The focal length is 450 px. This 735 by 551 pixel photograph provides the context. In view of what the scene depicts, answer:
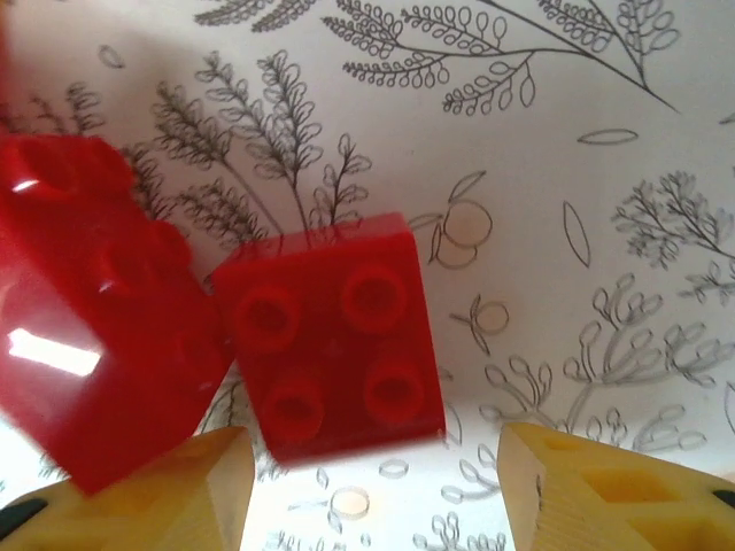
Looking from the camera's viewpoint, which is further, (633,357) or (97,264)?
(633,357)

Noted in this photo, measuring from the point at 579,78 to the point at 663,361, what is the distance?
0.203 ft

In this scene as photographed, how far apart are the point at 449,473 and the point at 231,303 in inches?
2.64

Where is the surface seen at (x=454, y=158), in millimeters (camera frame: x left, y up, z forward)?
(-15, 21, 82)

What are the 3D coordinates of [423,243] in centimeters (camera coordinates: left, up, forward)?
(-1.0, 0.6, 8.6)

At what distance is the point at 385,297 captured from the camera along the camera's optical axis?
0.221 ft

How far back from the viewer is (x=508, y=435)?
0.089m

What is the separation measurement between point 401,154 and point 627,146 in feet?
0.138

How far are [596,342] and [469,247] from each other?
0.035 metres

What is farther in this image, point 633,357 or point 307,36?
point 633,357

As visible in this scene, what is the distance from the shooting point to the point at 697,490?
6.3cm

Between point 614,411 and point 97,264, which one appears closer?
point 97,264

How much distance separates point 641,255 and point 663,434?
44 mm

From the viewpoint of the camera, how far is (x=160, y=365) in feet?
0.207

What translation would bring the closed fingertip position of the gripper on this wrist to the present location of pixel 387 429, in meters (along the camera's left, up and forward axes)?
(-0.002, 0.010, -0.018)

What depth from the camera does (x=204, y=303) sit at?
0.079 metres

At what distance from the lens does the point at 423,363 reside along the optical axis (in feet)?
0.237

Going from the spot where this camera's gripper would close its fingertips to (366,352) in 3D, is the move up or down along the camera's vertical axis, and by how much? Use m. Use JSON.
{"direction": "up", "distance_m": 0.024}

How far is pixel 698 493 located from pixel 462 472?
0.162ft

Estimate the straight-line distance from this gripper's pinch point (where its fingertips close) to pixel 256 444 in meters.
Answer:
0.027

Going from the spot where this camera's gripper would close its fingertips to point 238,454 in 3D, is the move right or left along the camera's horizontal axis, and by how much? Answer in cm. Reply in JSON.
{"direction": "left", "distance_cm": 2.6}

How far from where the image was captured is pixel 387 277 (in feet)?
0.217

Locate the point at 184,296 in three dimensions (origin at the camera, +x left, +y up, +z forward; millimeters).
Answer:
(31, -4, 75)

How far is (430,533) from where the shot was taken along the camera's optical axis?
0.108 metres

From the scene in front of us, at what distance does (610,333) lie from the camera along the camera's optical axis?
93 mm
